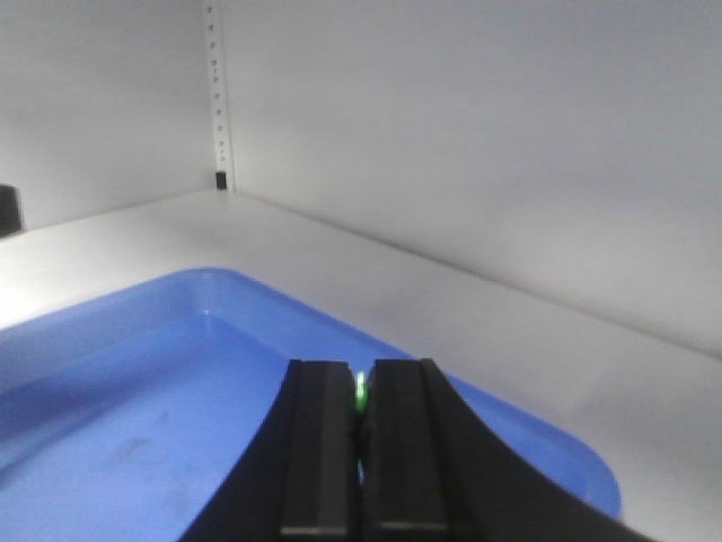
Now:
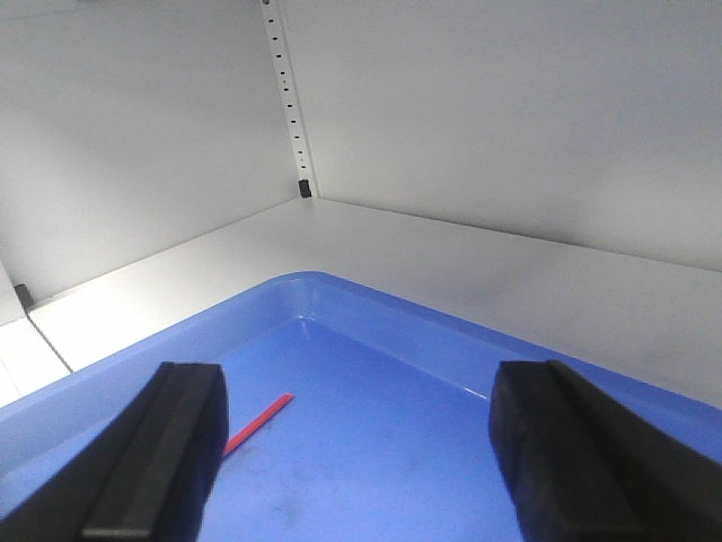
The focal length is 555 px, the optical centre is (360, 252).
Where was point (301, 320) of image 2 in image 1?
[207, 315]
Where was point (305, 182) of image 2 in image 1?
[222, 174]
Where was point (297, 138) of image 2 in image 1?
[220, 128]
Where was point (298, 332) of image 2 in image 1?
[202, 327]
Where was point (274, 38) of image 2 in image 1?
[211, 26]
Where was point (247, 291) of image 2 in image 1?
[155, 281]
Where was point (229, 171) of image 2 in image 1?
[144, 151]
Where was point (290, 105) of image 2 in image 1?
[218, 95]
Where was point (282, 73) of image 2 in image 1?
[214, 62]
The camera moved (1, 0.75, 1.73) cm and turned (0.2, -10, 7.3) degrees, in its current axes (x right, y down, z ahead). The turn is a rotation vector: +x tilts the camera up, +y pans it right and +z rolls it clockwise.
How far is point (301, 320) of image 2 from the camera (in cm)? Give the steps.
Same point in image 1: (207, 315)
Lens distortion: small
Without the rotation = (207, 315) rotated by (-0.2, 10, -7.3) degrees = (316, 327)
Parallax in x = 316 − 301 = 15 px
Pixels from centre = 316 − 360 = -44 px
Depth = (focal length × move right − pixels from centre × move ahead) ÷ parallax = (555 × 1 − (-44) × 1.73) ÷ 15 = (555 − (-76.12)) ÷ 15 = 631.12 ÷ 15 = 42.1 cm
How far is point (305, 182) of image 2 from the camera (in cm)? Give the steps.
Same point in image 1: (222, 174)
Lens distortion: small
Without the rotation = (222, 174) rotated by (-0.2, 10, -7.3) degrees = (313, 190)
Parallax in x = 313 − 305 = 8 px, too small to triangulate
Estimated depth ≈ 72.1 cm
